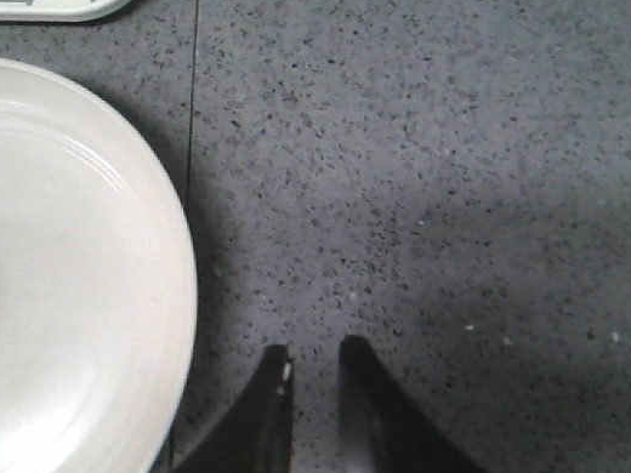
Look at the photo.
Q: What's the camera's distance to the point at (x=348, y=134), in mm?
A: 249
Q: Find the depth of the point at (x=254, y=409). (Unit: mm)
A: 88
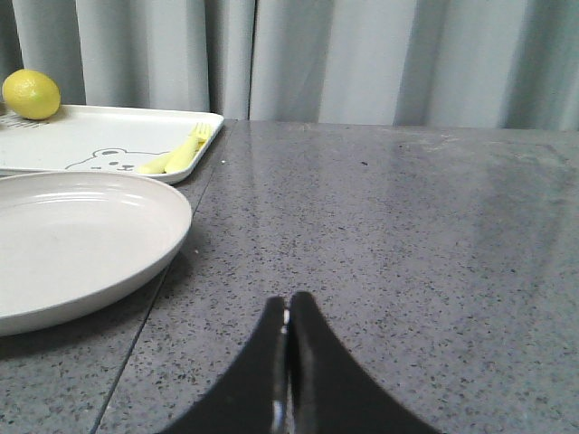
Q: What's the camera's distance to the point at (x=51, y=276), in mm?
A: 286
Q: Find the depth of the point at (x=314, y=181). (Unit: mm)
A: 462
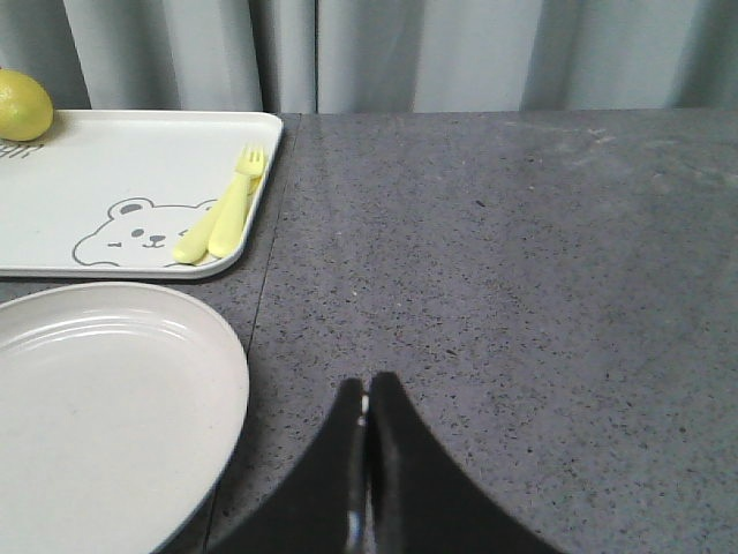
Q: What's the camera's distance to the point at (x=286, y=493), in mm?
A: 73
Q: Find the depth of the point at (x=674, y=450). (Unit: mm)
A: 292
